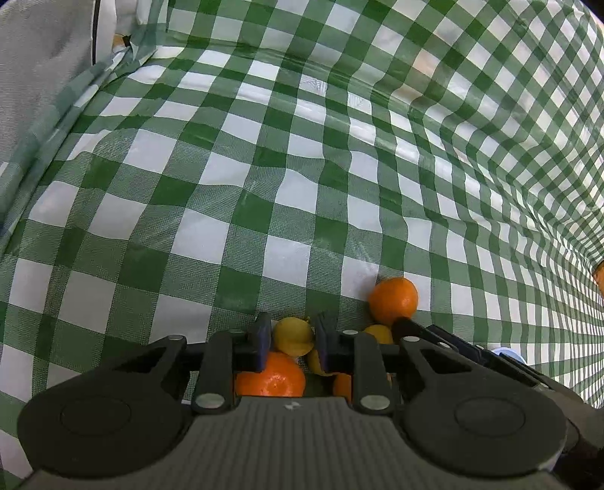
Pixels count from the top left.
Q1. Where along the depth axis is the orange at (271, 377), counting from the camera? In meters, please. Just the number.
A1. 0.136

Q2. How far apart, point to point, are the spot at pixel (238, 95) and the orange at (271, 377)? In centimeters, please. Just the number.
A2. 25.2

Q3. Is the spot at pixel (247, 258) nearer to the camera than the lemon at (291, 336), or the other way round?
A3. lemon at (291, 336)

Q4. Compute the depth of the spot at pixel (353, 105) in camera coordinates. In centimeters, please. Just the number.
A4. 30.5

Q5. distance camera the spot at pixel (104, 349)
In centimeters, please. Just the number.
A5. 12.7

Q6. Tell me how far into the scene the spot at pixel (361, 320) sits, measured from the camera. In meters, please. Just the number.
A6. 0.202

